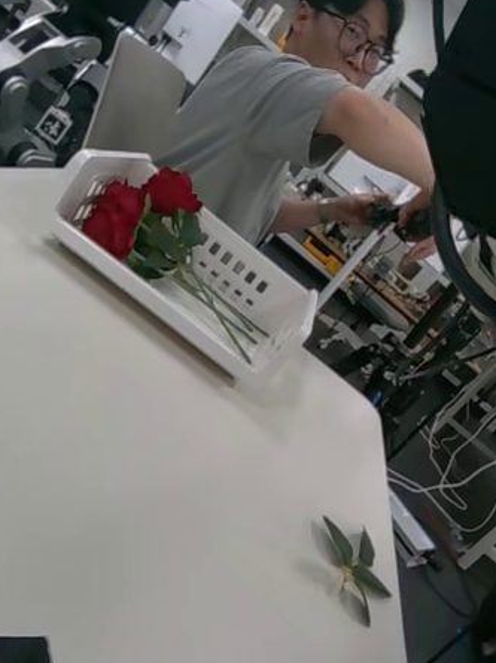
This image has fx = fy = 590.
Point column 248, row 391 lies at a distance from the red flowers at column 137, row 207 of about 292 mm.
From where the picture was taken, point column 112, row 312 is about 723 mm away.
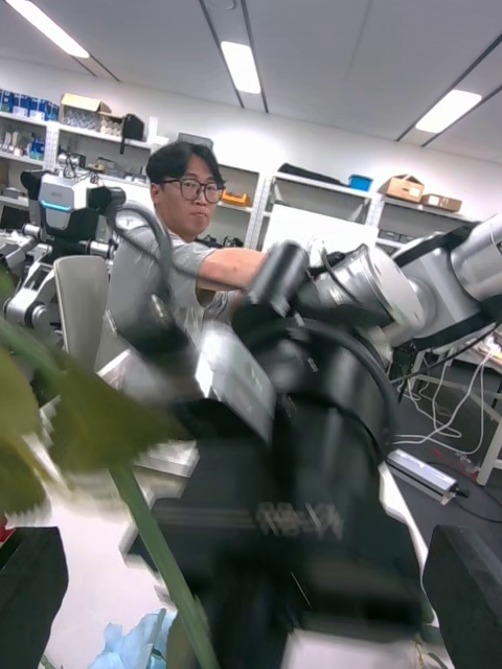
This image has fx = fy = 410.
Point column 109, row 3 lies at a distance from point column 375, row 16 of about 2245 mm.
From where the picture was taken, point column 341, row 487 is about 165 mm away.
